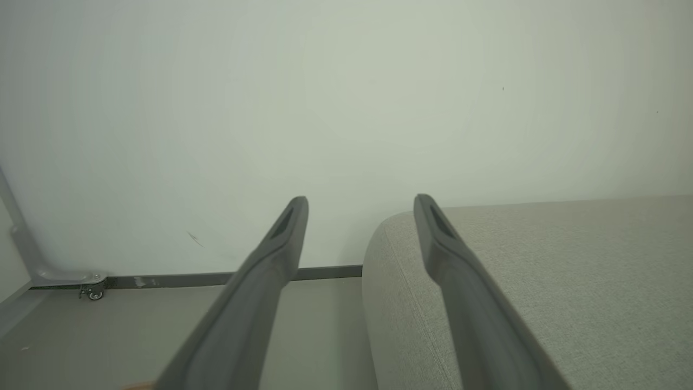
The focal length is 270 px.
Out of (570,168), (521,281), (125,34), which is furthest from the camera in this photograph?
(570,168)

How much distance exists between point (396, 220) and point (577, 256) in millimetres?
302

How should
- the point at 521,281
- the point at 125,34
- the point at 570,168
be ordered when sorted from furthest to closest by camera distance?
the point at 570,168, the point at 125,34, the point at 521,281

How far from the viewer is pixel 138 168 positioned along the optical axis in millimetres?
707

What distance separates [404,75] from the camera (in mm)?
639

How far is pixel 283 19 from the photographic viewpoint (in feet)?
1.901

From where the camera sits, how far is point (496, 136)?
716 millimetres

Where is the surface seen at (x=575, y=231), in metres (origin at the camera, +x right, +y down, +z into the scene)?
(0.392, 0.031, 0.449)

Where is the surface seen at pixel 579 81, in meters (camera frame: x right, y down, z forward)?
(0.591, -0.337, 0.657)

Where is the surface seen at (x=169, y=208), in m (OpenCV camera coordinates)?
(-0.517, -0.014, 0.764)

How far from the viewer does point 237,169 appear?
72.9cm

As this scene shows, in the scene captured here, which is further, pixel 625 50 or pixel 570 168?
pixel 570 168

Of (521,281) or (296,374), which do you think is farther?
(296,374)

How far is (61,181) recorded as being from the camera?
701 millimetres

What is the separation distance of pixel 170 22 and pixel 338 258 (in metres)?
0.746

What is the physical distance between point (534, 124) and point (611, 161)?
308 millimetres

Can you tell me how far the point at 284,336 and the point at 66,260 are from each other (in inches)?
29.28

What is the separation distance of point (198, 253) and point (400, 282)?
0.697 m

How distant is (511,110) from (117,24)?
3.144 feet

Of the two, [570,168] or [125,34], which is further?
[570,168]

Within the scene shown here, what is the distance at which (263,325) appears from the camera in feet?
0.238

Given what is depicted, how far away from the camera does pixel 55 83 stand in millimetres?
605

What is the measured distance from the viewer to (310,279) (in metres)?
0.917
